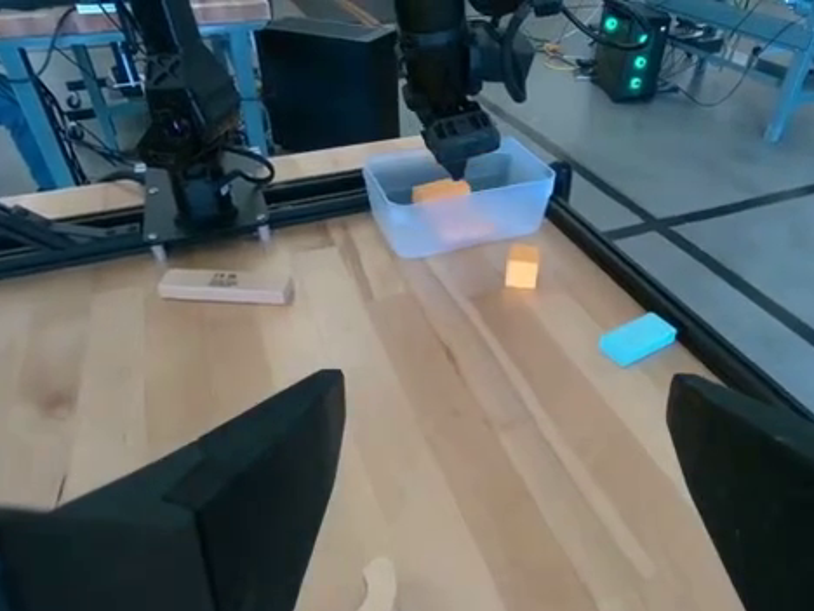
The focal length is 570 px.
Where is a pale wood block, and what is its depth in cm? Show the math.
Location: (214, 286)
Opposite edges: (160, 283), (292, 289)
Size in pixels = √((292 - 160)² + (289 - 283)²) = 132 px
Real size ≈ 12.7 cm
Depth = focal length × real size / size in pixels = 570 × 12.7 / 132 = 54.8 cm
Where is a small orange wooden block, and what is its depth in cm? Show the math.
Location: (524, 260)
Opposite edges: (522, 244), (522, 288)
Size in pixels = 288 - 244 = 44 px
Real size ≈ 4.2 cm
Depth = focal length × real size / size in pixels = 570 × 4.2 / 44 = 54.4 cm
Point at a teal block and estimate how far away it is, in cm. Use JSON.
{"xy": [644, 336], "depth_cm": 48.3}
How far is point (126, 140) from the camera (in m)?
2.350
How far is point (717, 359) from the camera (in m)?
0.462
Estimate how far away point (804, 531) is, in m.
0.073
